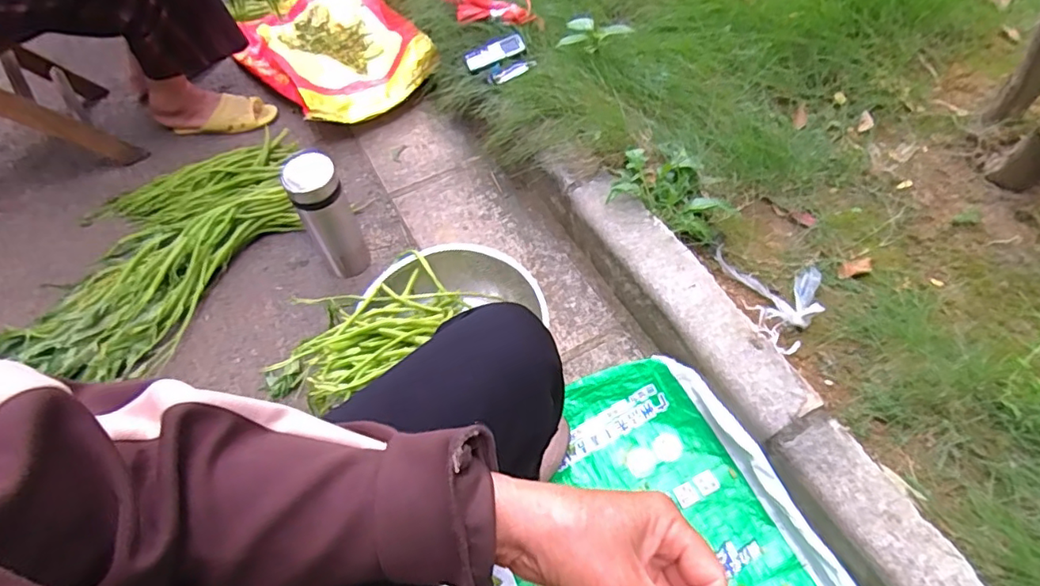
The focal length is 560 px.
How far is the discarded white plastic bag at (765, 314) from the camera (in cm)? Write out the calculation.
Opposite edges: (721, 244), (789, 355)
Actual span ≈ 20.6 cm
Span in pixels = √((789 - 721)² + (355 - 244)²) = 130 px
Depth = focal length · actual span / span in pixels = 560 · 20.6 / 130 = 88.7 cm
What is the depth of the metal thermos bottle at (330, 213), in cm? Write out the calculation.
Opposite edges: (297, 153), (358, 275)
Actual span ≈ 23.5 cm
Span in pixels = √((358 - 297)² + (275 - 153)²) = 136 px
Depth = focal length · actual span / span in pixels = 560 · 23.5 / 136 = 96.8 cm
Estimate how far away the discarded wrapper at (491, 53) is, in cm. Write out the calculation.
Opposite edges: (465, 64), (523, 39)
Actual span ≈ 13.2 cm
Span in pixels = √((523 - 465)² + (64 - 39)²) = 63 px
Depth = focal length · actual span / span in pixels = 560 · 13.2 / 63 = 117.3 cm
